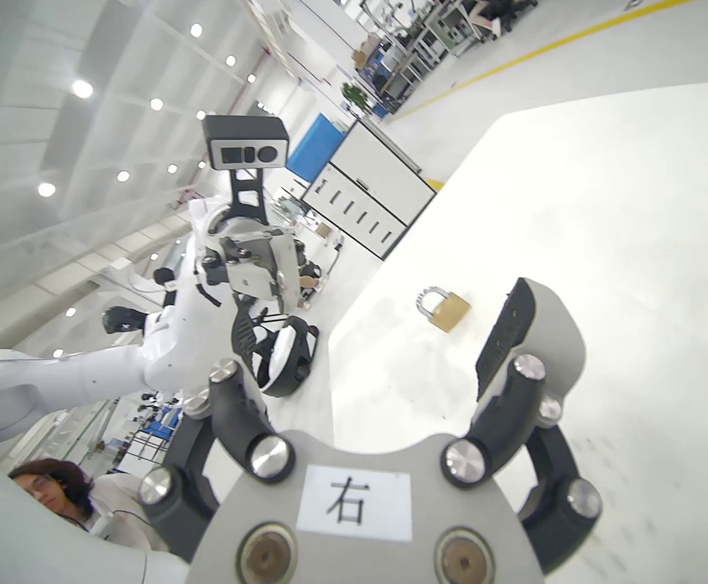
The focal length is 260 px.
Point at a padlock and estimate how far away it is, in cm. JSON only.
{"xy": [448, 313], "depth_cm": 31.1}
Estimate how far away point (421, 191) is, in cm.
223.4
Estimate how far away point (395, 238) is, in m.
2.389
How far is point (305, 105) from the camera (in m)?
5.909
